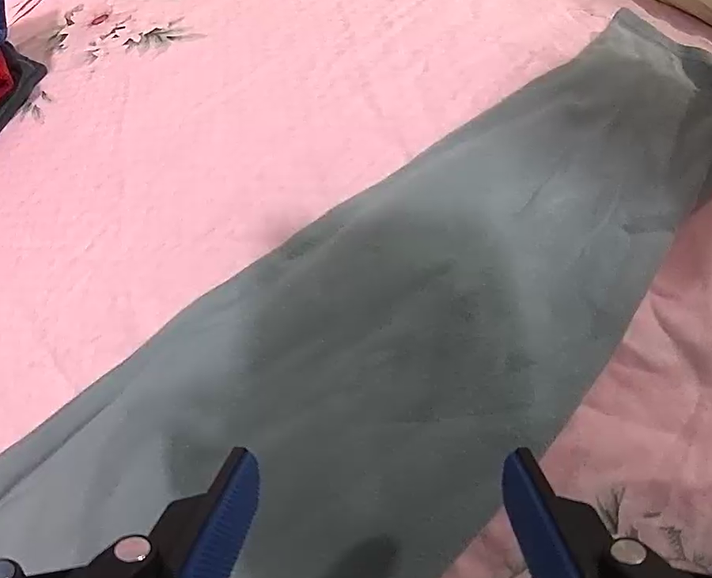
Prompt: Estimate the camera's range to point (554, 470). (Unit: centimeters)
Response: 15.4 cm

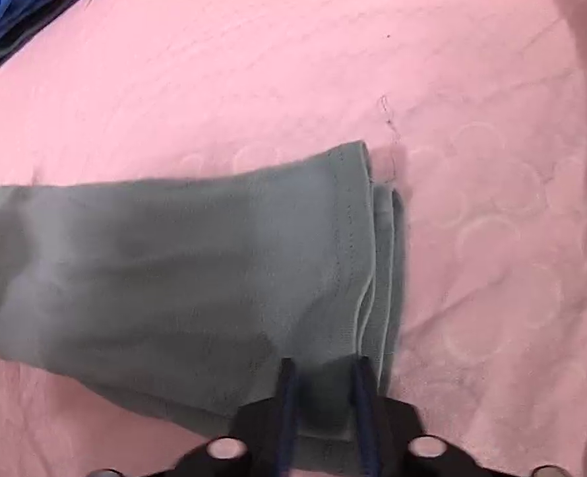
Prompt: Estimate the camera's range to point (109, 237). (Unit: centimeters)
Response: 20.0 cm

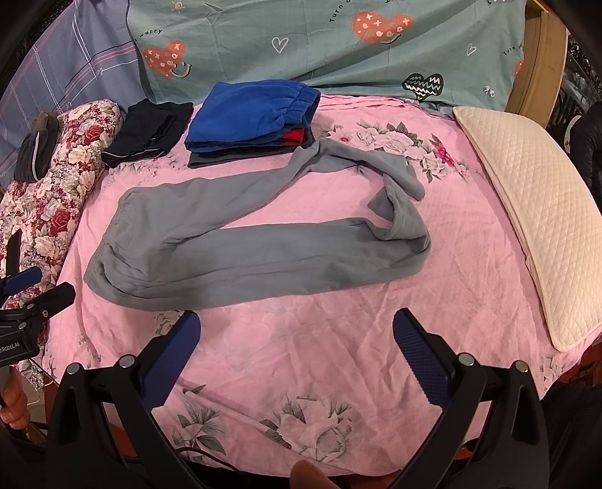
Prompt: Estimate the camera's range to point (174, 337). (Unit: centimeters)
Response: 8.1 cm

